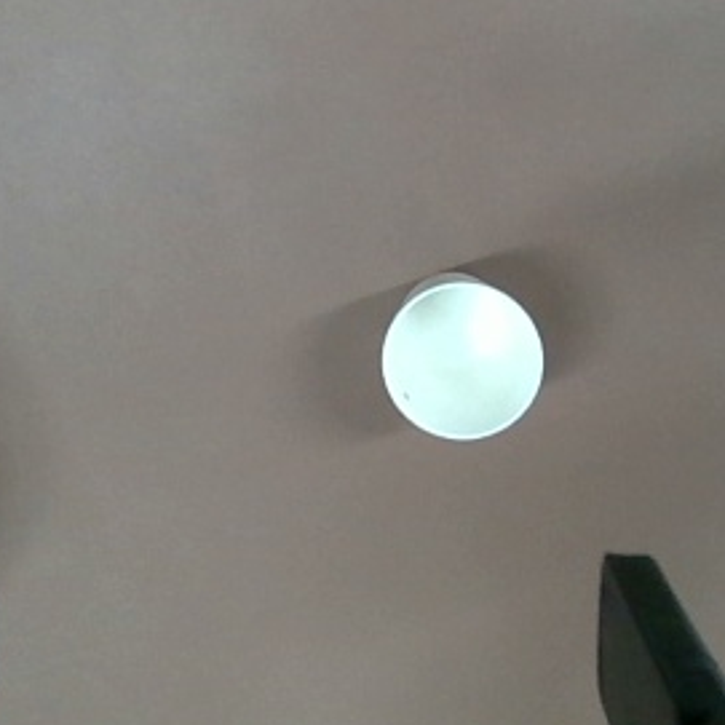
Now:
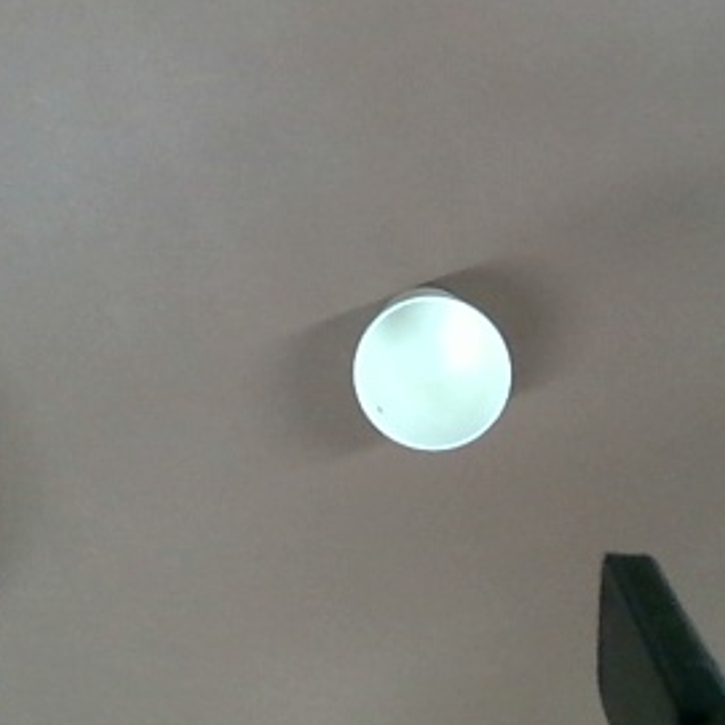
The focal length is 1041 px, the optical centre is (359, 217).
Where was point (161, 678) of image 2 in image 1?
[173, 660]
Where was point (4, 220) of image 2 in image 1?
[23, 192]
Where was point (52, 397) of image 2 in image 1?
[68, 373]
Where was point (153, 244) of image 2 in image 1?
[176, 221]
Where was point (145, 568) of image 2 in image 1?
[159, 549]
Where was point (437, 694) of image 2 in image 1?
[451, 683]
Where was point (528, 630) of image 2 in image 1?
[545, 621]
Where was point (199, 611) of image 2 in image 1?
[212, 593]
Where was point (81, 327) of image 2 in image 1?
[100, 303]
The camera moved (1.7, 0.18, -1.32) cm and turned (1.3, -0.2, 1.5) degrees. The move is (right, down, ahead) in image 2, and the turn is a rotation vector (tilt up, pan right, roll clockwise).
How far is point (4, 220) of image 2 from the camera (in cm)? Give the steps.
Match in image 1: (23, 192)
Lens distortion: small
Without the rotation = (23, 192) rotated by (-1.3, 0.2, -1.5) degrees = (27, 224)
Parallax in x = 27 - 4 = 23 px
Pixels from centre = 27 - 359 = -332 px
Depth = (focal length * move right - pixels from centre * move ahead) / parallax = (1041 * 1.7 - (-332) * (-1.32)) / 23 = (1769.7 - 438.24) / 23 = 1331.46 / 23 = 57.9 cm
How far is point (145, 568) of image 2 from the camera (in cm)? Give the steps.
Match in image 1: (159, 549)
Lens distortion: small
Without the rotation = (159, 549) rotated by (-1.3, 0.2, -1.5) degrees = (170, 580)
Parallax in x = 170 - 145 = 25 px
Pixels from centre = 170 - 359 = -189 px
Depth = (focal length * move right - pixels from centre * move ahead) / parallax = (1041 * 1.7 - (-189) * (-1.32)) / 25 = (1769.7 - 249.48) / 25 = 1520.22 / 25 = 60.8 cm
